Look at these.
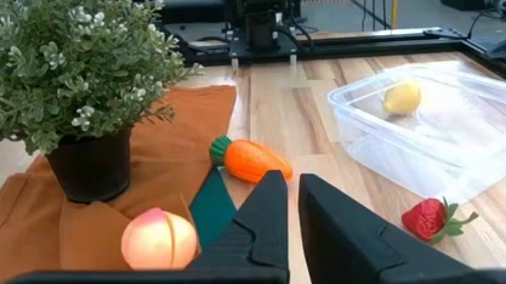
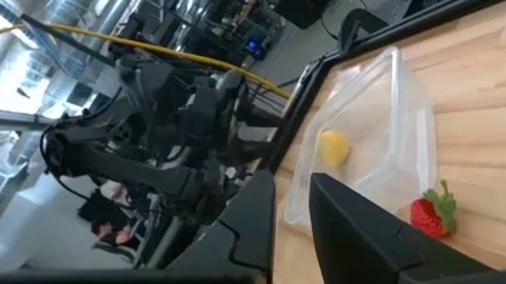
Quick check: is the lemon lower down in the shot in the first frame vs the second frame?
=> no
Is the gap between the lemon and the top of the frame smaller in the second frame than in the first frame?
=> no
